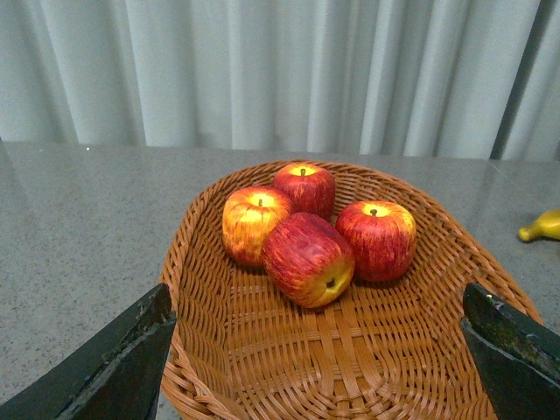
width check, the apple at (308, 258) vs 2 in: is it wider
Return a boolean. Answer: True
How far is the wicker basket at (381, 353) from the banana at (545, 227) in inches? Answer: 11.7
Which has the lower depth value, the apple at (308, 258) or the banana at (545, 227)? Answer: apple
